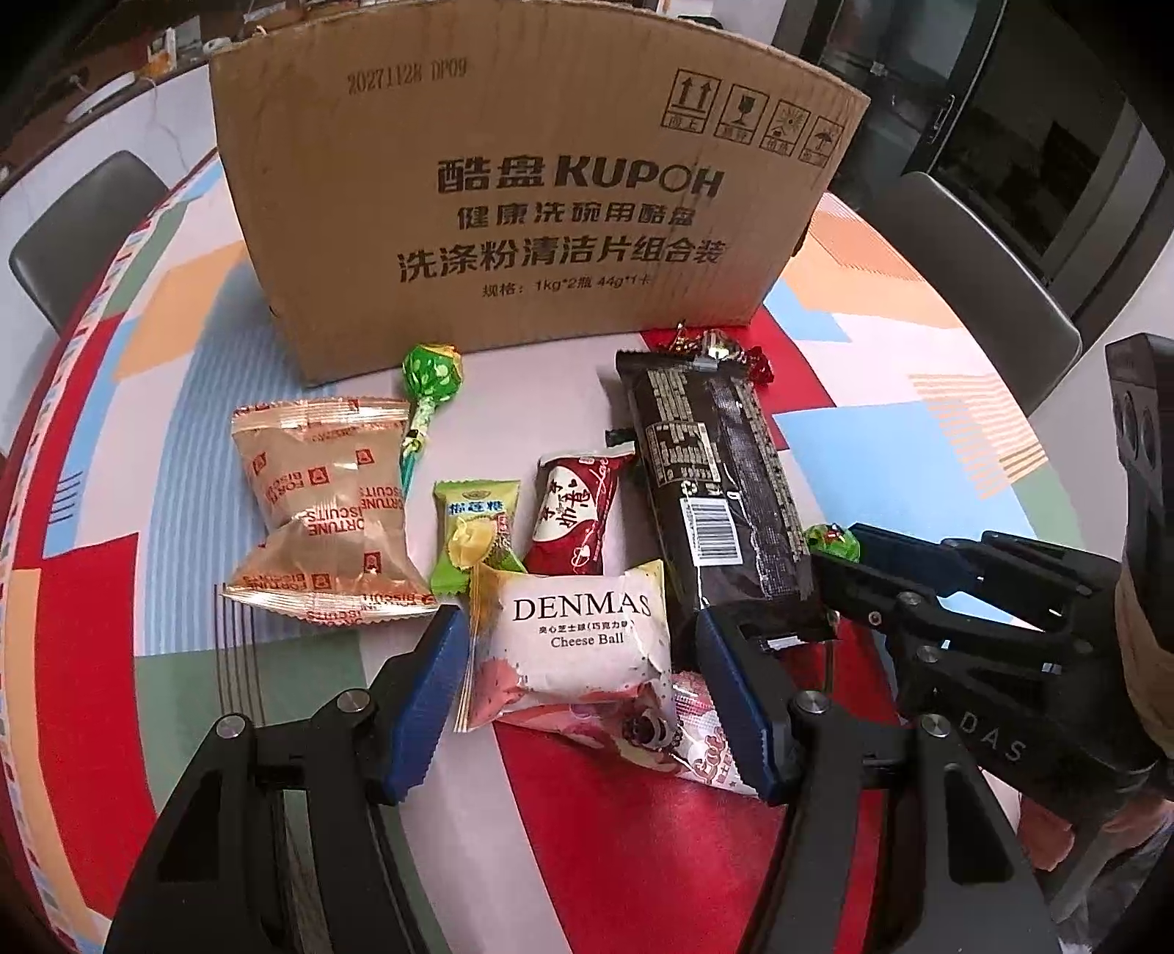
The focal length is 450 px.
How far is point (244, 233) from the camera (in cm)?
9.5
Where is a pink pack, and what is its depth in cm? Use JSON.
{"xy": [697, 742], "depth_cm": 11.9}
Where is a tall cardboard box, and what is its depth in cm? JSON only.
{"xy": [527, 199], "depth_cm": 12.6}
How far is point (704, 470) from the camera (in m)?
0.147
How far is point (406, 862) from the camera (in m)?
0.097
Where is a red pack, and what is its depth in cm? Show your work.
Location: (579, 514)
Endpoints: (539, 505), (607, 518)
Apparent size = √((607 - 539)² + (518 - 505)²) = 69 px
Real size ≈ 2.2 cm
Depth = focal length · real size / apparent size = 450 · 2.2 / 69 = 14.3 cm
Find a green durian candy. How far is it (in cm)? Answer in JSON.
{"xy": [472, 536], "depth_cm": 13.7}
